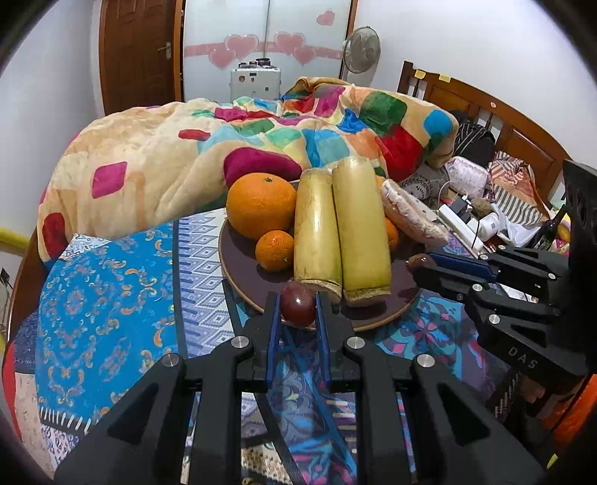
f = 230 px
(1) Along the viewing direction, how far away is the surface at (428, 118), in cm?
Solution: Looking through the camera, the surface at (428, 118) is about 49.9 cm away.
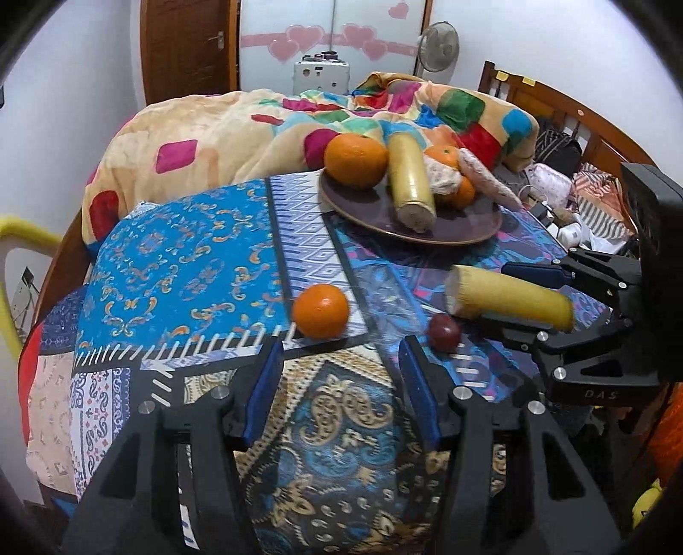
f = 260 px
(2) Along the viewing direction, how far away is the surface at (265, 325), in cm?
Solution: Looking through the camera, the surface at (265, 325) is about 15.8 cm away.
